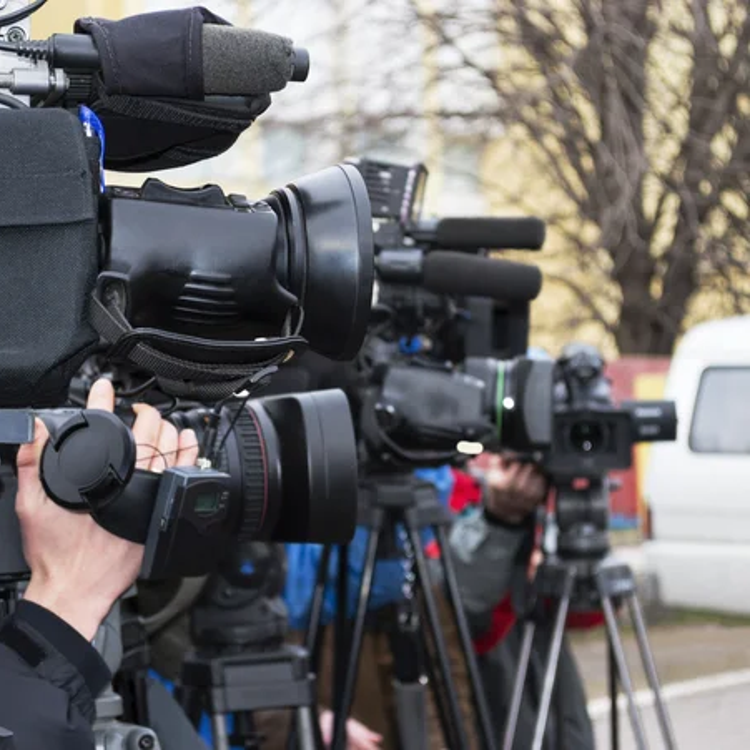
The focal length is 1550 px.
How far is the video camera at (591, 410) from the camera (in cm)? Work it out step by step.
Edge pixels: (592, 347), (592, 480)
Physical size ≈ 28.8 cm
Apparent size = 480 − 347 = 133 px
Depth = focal length × physical size / apparent size = 1550 × 28.8 / 133 = 335.6 cm
